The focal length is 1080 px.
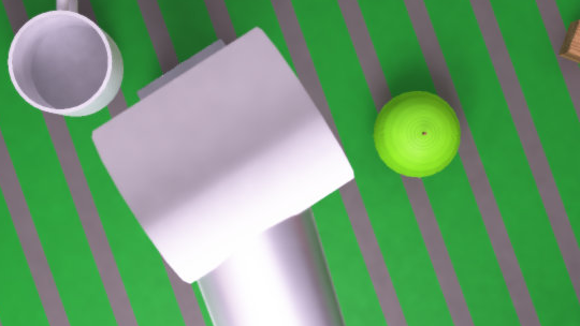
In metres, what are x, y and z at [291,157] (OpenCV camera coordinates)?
(0.001, -0.002, 0.382)

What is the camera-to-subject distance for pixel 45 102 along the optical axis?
92.2 centimetres

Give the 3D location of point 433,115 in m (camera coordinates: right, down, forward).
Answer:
(0.117, -0.039, 0.882)

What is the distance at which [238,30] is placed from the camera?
93.8 cm

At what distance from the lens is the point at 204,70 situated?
39.5 centimetres

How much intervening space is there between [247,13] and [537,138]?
0.28 meters

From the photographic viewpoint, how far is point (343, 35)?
94.2 centimetres

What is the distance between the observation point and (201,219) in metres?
0.38

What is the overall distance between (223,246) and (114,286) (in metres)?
0.56

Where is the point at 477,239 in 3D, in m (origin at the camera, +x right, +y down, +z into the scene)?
(0.163, 0.067, 0.949)

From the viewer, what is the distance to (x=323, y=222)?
943 mm

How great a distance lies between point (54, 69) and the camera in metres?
0.93

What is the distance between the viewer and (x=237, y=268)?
40.9 cm

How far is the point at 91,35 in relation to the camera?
0.93 meters
